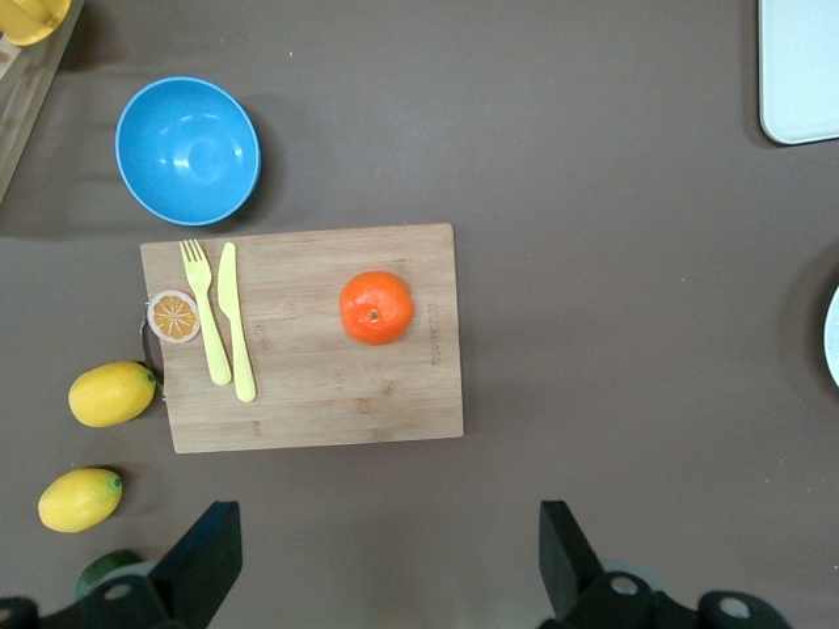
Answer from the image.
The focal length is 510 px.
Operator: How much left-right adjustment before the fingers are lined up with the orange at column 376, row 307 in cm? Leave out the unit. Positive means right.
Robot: -3.6
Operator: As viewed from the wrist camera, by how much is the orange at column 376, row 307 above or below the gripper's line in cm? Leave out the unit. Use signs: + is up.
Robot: 4.6
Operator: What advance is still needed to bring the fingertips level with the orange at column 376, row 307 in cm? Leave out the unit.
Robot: 33.4
